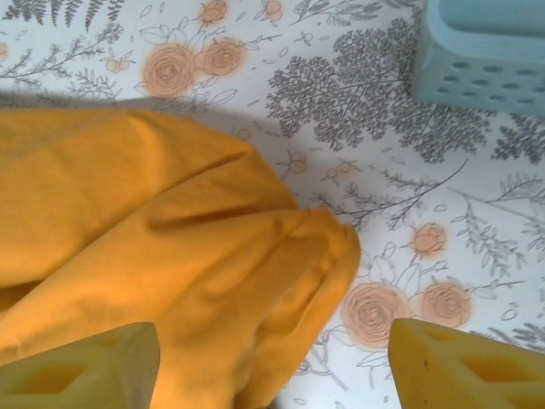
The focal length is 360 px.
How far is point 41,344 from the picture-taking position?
166mm

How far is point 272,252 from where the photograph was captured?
0.175 meters

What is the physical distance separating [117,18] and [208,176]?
179 mm

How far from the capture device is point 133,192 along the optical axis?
200 millimetres

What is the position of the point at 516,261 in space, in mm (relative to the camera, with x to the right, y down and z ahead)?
(142, 33, 207)

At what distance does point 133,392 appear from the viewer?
7.9 cm

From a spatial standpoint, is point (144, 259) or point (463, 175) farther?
point (463, 175)

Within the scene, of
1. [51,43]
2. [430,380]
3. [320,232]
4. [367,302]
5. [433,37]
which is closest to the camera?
[430,380]

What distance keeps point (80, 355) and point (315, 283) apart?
120 mm

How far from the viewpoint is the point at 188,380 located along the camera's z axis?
15.2 centimetres

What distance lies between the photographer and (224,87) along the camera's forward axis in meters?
0.253

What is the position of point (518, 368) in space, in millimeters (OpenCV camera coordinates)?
(47, 31, 68)

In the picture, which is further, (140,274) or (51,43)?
(51,43)

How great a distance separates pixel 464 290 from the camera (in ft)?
0.686

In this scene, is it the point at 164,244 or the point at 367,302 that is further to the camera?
the point at 367,302

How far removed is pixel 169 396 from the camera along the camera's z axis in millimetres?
151

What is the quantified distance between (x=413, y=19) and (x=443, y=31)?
4.13 inches

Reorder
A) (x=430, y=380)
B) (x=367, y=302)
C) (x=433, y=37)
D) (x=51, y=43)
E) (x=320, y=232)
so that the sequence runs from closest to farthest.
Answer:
(x=430, y=380)
(x=433, y=37)
(x=320, y=232)
(x=367, y=302)
(x=51, y=43)

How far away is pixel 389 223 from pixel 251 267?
99 mm

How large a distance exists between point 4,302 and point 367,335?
206 mm

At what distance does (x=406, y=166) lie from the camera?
225mm

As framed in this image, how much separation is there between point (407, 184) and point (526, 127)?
0.079 meters

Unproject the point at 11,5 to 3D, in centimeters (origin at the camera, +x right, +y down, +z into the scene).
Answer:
(-22.0, -16.7, 29.5)
